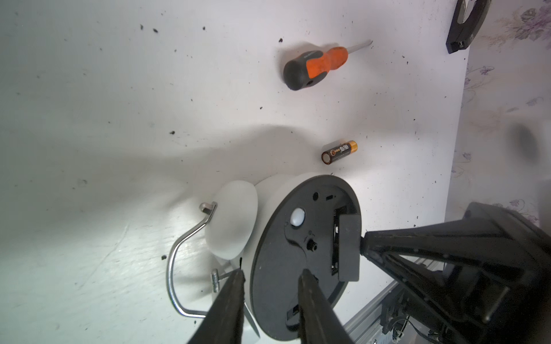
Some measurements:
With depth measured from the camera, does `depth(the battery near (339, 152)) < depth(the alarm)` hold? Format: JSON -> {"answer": "no"}
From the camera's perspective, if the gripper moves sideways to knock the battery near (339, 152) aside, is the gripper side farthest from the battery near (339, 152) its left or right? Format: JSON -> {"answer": "left"}
